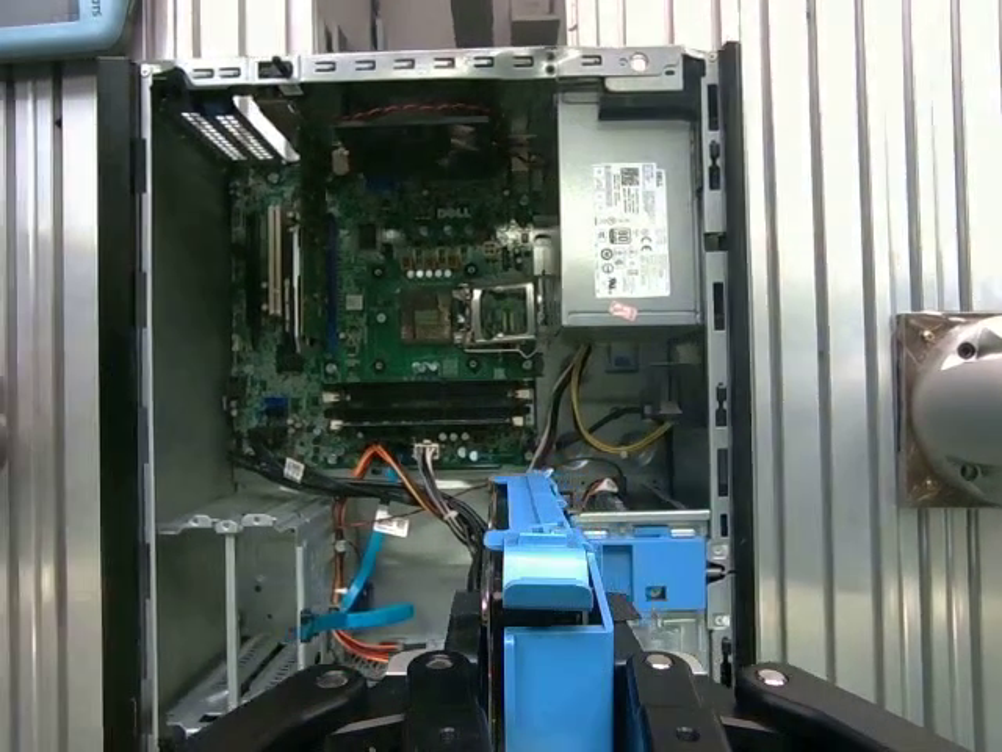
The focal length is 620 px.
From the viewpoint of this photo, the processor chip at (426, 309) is 49 cm away.
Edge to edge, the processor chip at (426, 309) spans 4 cm.
